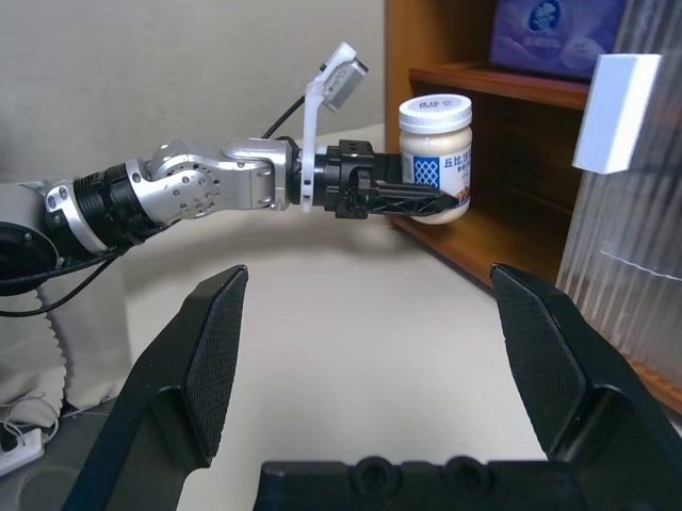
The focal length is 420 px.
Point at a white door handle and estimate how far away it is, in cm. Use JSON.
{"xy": [616, 112], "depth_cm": 20.0}
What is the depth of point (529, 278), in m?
0.095
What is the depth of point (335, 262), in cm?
41.4
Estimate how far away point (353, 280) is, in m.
0.388
